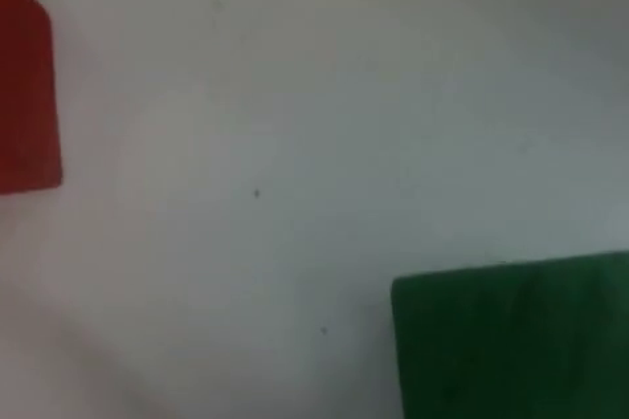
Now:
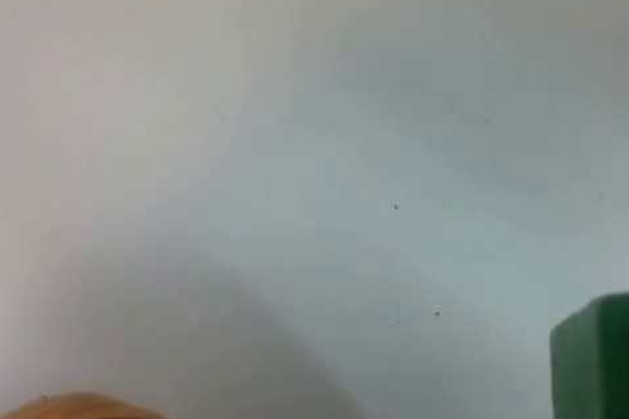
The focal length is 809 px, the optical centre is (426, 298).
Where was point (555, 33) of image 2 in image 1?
out of view
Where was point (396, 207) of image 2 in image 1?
[250, 189]
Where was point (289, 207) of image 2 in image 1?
[108, 202]
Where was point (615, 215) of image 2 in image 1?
[536, 174]
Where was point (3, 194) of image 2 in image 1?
out of view
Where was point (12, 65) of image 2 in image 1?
out of view
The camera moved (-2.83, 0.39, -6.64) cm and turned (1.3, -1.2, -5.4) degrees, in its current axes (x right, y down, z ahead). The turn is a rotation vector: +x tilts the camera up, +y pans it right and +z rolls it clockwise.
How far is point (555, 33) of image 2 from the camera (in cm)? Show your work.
Same point in image 1: out of view, so can't triangulate
Depth by eye ≈ 28.6 cm
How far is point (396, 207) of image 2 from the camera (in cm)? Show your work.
Same point in image 1: (250, 189)
Lens distortion: small
With the camera's turn undone = (250, 189) rotated by (-1.3, 1.2, 5.4) degrees = (278, 193)
Disparity in x = 278 − 396 = -118 px
Pixels from centre = 278 − 426 = -148 px
Depth = (focal length × move right − pixels from centre × move ahead) / disparity = (809 × (-2.83) − (-148) × (-6.64)) / (-118) = (-2289.47 − 982.72) / (-118) = -3272.19 / (-118) = 27.7 cm
